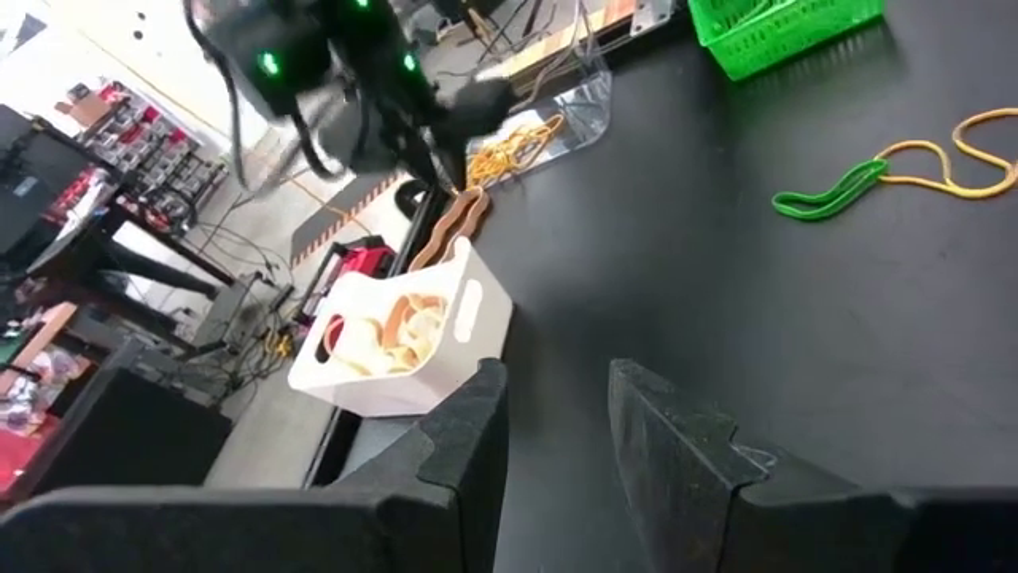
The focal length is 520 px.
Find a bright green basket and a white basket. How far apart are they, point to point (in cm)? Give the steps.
Bright green basket: at (754, 32), depth ≈ 45.7 cm
White basket: at (401, 395), depth ≈ 43.8 cm
Gap across the image ≈ 44.6 cm
Depth gap = 45.7 − 43.8 = 1.9 cm
Total distance = √(gap across the image² + depth gap²) = √(44.6² + 1.9²) = 44.6 cm
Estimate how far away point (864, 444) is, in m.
0.265
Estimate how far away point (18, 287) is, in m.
2.476
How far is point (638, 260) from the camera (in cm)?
43.3
